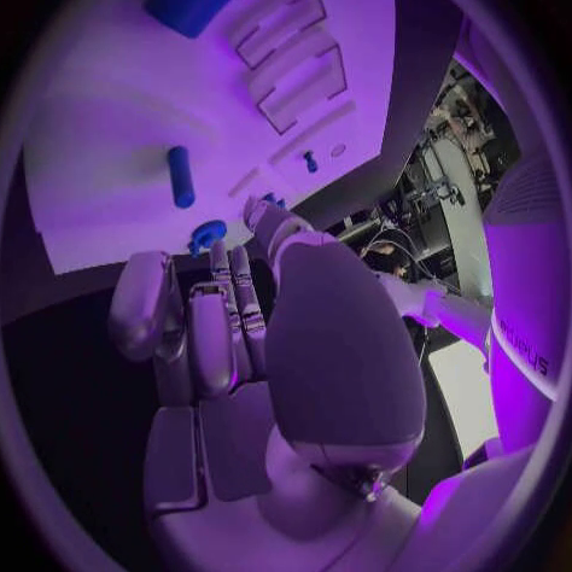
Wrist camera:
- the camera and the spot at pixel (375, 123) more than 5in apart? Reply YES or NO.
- YES
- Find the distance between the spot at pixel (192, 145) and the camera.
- Looks like 4.0in.
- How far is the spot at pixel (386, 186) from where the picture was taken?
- 18.0in from the camera.
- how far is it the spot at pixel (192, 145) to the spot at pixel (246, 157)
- I get 2.5in.
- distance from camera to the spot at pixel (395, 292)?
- Approximately 15.0in.
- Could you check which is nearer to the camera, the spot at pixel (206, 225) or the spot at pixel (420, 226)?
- The spot at pixel (206, 225), by the look of it.
